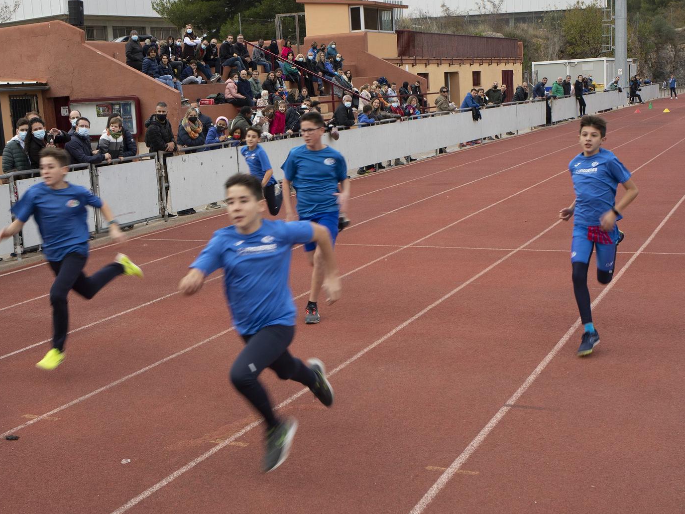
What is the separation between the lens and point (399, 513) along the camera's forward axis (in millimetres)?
5109

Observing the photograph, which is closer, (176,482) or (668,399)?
(176,482)

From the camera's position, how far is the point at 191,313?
9.93m

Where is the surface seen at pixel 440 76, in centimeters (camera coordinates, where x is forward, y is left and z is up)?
(4654, -483, 892)

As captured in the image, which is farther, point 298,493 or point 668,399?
point 668,399

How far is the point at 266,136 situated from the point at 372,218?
404cm

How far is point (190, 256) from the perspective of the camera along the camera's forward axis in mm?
13317

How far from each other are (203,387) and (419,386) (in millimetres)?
1723

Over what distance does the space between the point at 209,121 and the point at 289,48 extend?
43.9 ft

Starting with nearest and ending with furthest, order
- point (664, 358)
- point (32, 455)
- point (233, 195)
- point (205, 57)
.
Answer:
point (233, 195) → point (32, 455) → point (664, 358) → point (205, 57)

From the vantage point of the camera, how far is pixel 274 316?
18.0 ft

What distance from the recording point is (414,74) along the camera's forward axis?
39.8 metres

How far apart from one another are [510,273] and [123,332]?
471cm

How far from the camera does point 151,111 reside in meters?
23.4

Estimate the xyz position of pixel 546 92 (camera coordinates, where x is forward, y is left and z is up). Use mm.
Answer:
(41665, -9005, 7266)

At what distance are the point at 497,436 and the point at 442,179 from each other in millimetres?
15772

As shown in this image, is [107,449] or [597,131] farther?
[597,131]

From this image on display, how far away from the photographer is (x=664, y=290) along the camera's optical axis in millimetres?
10133

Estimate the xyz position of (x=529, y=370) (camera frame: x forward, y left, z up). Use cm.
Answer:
(756, -151, -92)

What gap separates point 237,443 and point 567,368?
2877 millimetres

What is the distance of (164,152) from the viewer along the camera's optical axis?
16.4 metres

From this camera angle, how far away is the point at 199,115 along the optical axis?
60.1 ft

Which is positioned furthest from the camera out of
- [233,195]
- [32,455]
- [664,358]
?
[664,358]
